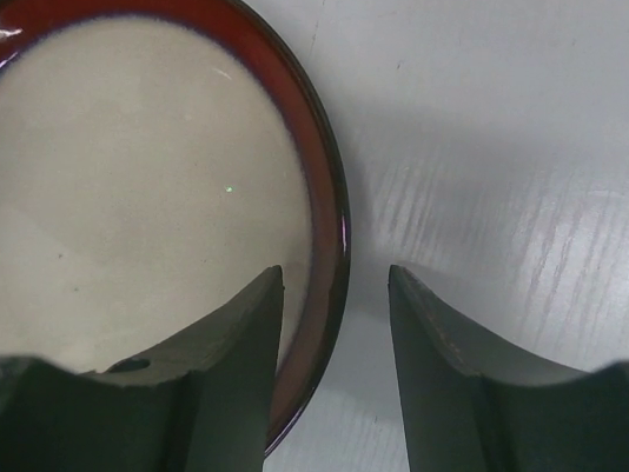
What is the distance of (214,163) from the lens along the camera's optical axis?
0.171m

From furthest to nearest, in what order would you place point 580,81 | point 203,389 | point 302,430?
point 302,430 > point 580,81 > point 203,389

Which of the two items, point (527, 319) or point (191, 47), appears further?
point (191, 47)

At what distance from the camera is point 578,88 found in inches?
5.38

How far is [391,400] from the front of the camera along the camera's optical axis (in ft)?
0.509

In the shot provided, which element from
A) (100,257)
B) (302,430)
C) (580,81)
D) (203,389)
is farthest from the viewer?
(100,257)

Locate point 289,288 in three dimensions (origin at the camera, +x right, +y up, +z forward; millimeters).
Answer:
(-9, -19, 163)

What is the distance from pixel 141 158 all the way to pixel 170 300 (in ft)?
0.183

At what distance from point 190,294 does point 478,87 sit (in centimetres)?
12.6

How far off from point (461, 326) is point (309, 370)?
0.249ft

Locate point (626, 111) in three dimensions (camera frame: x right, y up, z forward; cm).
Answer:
(9.5, 3.8, 13.3)

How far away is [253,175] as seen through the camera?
0.544 ft

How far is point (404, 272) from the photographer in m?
0.137

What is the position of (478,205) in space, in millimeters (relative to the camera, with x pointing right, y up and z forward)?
(54, 10, 147)

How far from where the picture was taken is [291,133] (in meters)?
0.160

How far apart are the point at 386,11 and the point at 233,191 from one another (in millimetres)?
83

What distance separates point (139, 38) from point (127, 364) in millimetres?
147

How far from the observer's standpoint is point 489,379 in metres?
0.061

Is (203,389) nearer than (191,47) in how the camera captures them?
Yes

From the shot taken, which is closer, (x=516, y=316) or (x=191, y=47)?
(x=516, y=316)

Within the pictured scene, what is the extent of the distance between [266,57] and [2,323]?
160mm

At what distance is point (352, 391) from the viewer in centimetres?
15.8

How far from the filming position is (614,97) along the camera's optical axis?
0.134 meters
